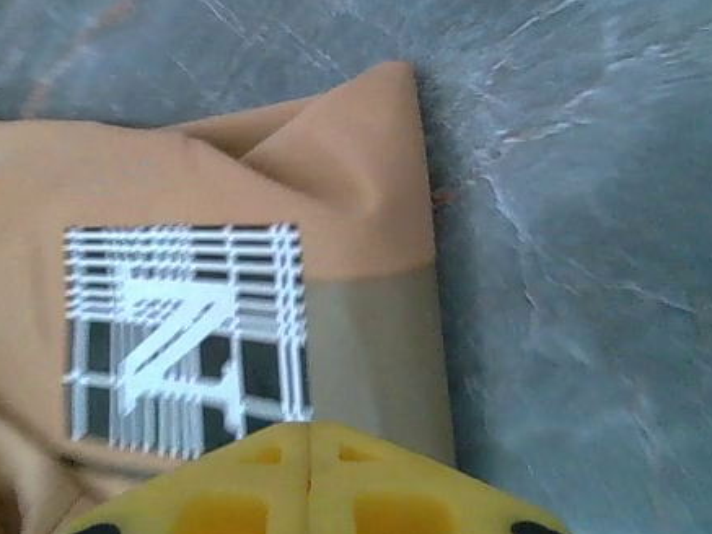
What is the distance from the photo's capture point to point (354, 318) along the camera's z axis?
0.13 metres

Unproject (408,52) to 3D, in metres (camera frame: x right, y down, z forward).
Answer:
(0.012, -0.049, 0.142)

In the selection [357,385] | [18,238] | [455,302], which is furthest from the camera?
[18,238]

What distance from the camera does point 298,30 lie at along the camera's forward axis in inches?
6.01

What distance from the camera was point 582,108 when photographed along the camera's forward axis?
0.423ft

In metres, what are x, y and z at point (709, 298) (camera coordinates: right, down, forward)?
(0.067, 0.006, 0.127)

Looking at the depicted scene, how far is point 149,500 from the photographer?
0.07 metres

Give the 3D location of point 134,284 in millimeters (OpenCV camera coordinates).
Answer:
(-55, 4, 154)

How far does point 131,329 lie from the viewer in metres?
0.16

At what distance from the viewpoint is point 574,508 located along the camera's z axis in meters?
0.15

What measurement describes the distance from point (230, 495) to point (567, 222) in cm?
9.3

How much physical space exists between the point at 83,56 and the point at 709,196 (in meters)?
0.17

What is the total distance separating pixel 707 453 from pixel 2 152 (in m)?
0.19

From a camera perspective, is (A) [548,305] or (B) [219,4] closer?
(A) [548,305]

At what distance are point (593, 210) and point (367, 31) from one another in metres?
0.06

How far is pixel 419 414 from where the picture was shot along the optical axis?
0.13m

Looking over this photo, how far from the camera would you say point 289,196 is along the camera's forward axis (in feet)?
0.42

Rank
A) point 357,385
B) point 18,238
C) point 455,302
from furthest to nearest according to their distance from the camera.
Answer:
point 18,238 → point 455,302 → point 357,385

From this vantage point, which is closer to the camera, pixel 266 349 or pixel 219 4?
pixel 266 349

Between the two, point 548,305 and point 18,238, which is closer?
point 548,305

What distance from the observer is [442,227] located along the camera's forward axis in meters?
0.15

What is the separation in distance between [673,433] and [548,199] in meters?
0.05

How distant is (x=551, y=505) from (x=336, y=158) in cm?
9.1
